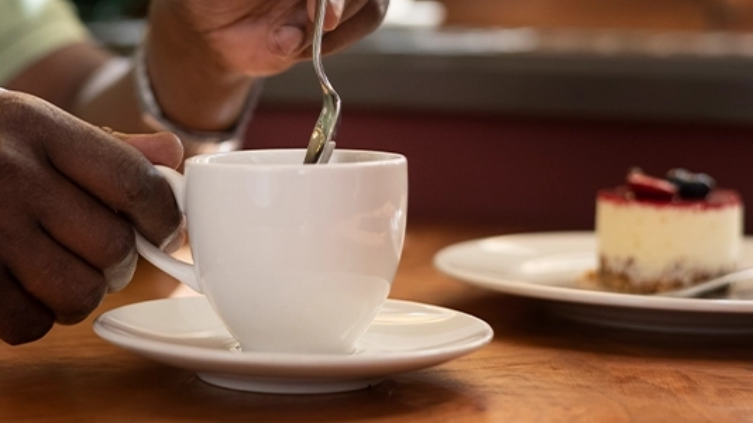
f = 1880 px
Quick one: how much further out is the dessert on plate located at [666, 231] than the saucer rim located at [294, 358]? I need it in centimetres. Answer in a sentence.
My estimate is 30.6 centimeters.
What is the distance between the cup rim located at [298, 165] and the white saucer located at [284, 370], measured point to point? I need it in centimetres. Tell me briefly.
~7.8 centimeters
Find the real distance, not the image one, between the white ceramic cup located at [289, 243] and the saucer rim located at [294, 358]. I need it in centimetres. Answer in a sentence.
I'd say 5.0 centimeters.
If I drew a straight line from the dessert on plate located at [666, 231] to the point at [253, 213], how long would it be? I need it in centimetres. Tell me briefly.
Just about 34.6 centimeters.
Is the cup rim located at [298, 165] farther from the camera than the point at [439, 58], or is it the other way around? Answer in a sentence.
That would be the point at [439, 58].
